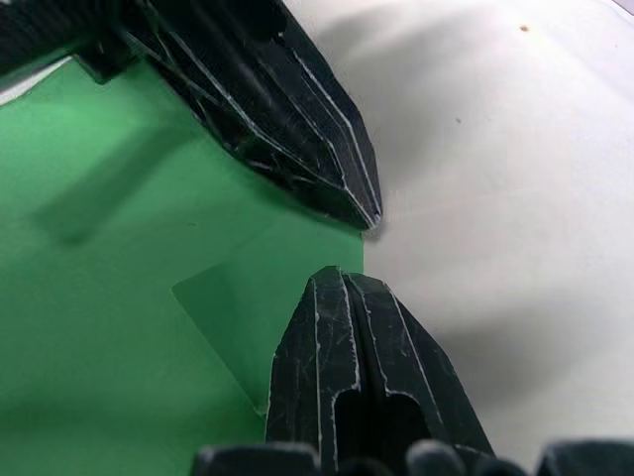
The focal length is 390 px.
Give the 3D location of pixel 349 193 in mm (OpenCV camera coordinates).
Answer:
(8, -10, 98)

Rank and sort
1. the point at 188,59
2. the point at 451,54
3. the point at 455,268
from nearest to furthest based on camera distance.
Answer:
1. the point at 188,59
2. the point at 455,268
3. the point at 451,54

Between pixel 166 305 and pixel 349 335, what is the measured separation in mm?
52

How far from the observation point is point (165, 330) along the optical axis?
93 mm

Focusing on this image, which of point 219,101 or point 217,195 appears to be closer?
point 219,101

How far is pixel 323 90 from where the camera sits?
92mm

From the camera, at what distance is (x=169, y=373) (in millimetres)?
88

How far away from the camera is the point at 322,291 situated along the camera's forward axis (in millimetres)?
78

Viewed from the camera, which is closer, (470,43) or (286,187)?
(286,187)

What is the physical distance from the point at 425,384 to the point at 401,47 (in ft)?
0.418

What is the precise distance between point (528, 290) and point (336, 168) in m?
0.063

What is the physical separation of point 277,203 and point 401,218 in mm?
36

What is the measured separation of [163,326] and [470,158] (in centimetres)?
10.3

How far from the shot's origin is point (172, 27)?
0.276ft

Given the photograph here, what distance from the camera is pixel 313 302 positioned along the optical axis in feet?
0.245

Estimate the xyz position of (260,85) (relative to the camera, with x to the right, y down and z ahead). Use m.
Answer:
(-0.013, -0.033, 0.086)

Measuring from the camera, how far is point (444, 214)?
0.115m

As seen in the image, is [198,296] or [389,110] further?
[389,110]

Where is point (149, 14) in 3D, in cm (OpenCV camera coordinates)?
(-3.7, -4.9, 8.4)

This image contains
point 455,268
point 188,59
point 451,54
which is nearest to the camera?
point 188,59

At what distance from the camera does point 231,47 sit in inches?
3.36

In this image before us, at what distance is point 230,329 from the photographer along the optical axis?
0.093m

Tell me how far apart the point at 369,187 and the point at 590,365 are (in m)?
0.072
